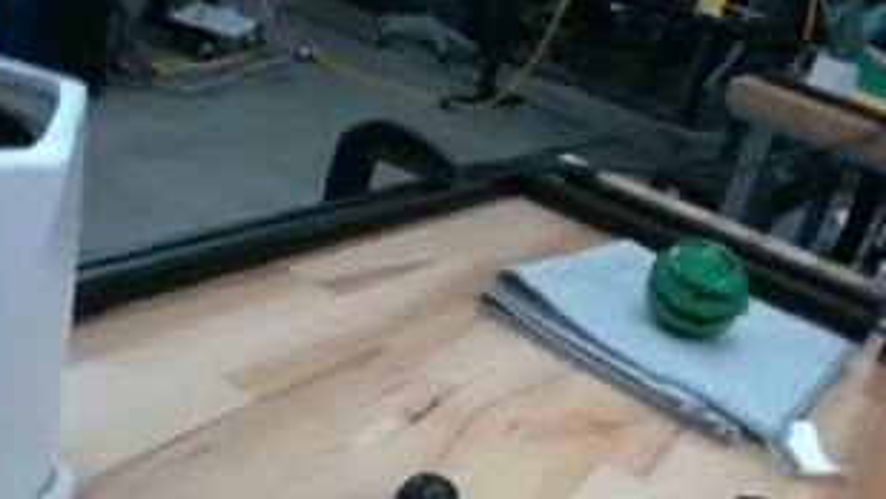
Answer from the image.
If this photo were flipped top-to-bottom, on which side would the green striped ball appear, left or right?
Right.
Would turning the camera left reduce the error in centring the green striped ball?
No.
